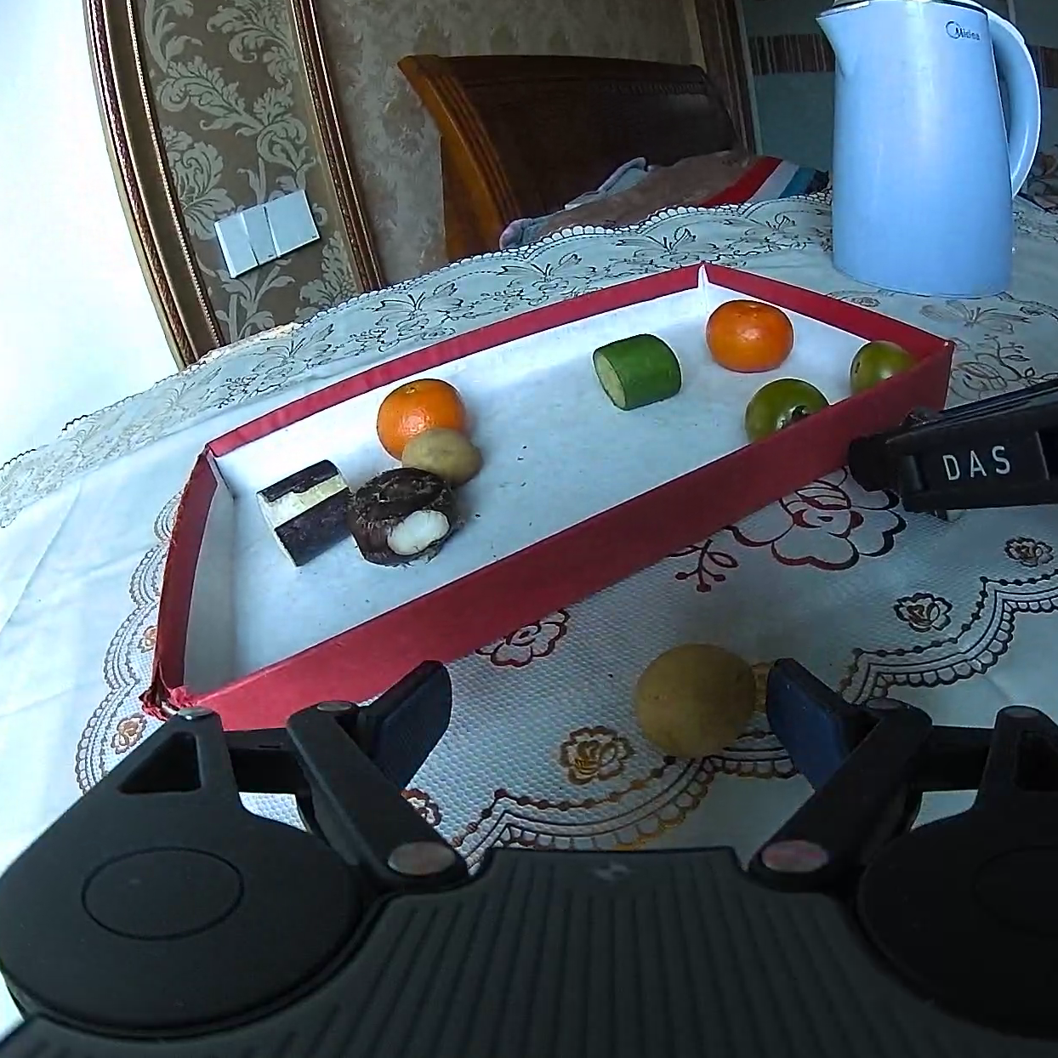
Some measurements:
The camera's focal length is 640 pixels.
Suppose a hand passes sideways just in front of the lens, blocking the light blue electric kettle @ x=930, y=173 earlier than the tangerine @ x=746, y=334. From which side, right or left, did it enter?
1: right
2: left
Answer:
1: right
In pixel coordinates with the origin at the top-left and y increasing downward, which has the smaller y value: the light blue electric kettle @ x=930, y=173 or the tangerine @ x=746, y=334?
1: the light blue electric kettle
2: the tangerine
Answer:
1: the light blue electric kettle
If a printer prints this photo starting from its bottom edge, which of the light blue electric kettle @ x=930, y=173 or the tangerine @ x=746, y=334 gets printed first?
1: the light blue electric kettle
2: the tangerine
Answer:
2: the tangerine
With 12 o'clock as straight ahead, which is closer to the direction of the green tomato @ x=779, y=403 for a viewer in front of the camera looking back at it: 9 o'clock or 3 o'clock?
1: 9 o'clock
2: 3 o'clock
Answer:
1: 9 o'clock
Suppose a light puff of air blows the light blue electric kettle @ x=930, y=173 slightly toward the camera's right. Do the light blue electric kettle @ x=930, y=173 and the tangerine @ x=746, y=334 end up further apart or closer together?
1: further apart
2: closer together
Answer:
1: further apart
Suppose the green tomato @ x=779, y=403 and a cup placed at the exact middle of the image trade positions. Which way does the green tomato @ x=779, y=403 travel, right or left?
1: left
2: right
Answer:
1: left
